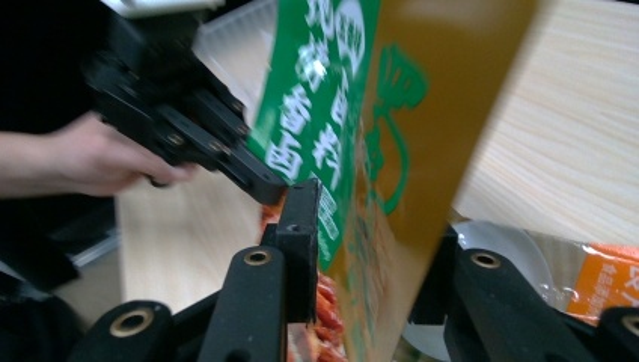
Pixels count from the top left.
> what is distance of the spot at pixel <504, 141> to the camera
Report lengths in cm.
about 28.2cm
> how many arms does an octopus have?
An octopus has eight arms.
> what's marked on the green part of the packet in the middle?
White Chinese characters
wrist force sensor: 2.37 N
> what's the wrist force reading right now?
The wrist force sensor reads 2.37 N.
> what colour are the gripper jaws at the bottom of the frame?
The gripper jaws are black.
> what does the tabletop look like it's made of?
Wood or wood-look laminate
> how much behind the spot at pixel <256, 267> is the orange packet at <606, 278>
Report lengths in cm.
about 8.2cm
